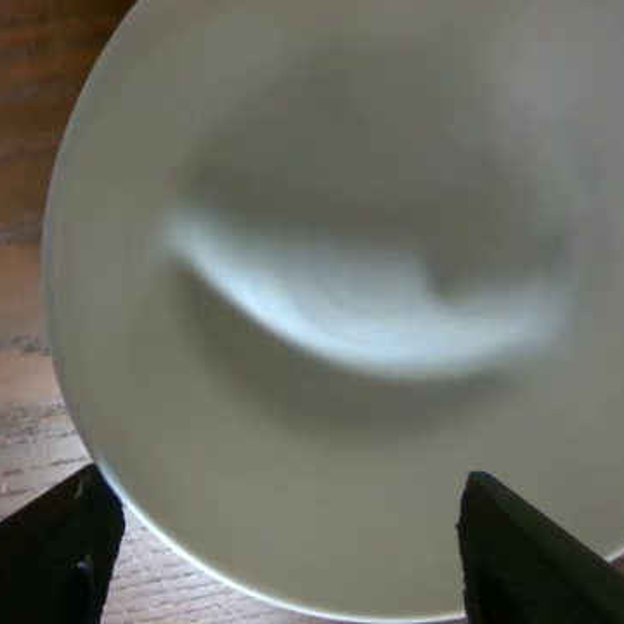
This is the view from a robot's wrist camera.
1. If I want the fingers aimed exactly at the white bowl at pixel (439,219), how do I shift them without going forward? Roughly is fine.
Before approaching the white bowl, the arm must first move 35 mm to the right and 37 mm up.
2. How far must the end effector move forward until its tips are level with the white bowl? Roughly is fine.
Moving straight along its axis, the tool tip reaches the level of the white bowl after 51 mm.
